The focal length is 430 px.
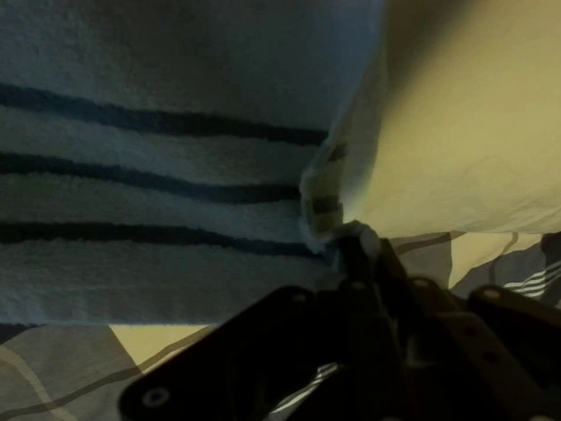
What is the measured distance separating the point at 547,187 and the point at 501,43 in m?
0.15

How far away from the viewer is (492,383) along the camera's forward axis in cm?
7.9

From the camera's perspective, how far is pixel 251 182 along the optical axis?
0.18 meters

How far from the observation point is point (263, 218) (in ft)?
0.61

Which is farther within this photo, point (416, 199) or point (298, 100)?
point (416, 199)

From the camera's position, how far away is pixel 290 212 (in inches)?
7.39

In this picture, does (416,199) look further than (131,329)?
No

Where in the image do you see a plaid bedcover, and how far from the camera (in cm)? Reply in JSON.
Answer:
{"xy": [72, 366], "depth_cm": 34.9}

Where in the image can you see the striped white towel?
(135, 182)

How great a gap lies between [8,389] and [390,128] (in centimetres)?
35.0

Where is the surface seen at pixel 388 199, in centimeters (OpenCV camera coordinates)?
(7.2, -0.7, 28.4)

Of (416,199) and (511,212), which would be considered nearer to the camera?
(416,199)

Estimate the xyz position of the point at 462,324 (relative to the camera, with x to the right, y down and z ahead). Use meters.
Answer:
(0.043, 0.027, 0.099)

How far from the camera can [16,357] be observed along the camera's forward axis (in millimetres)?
330

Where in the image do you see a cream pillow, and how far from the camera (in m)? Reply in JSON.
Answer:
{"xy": [509, 128], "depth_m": 0.258}

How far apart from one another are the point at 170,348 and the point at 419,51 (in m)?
0.30

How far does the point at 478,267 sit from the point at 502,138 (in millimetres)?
257

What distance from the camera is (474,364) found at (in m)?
0.09

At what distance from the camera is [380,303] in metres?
0.12

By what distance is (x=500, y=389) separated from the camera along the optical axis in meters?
0.08
